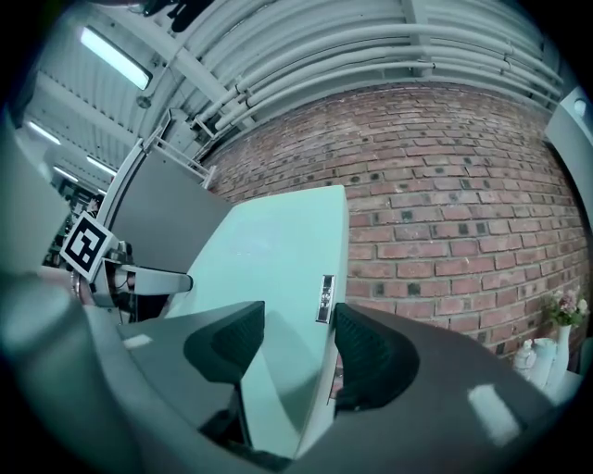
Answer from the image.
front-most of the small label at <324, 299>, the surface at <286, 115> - The small label at <324, 299>.
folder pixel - No folder in this image.
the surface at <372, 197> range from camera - 18.2 in.
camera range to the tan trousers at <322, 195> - Not visible.
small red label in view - No.
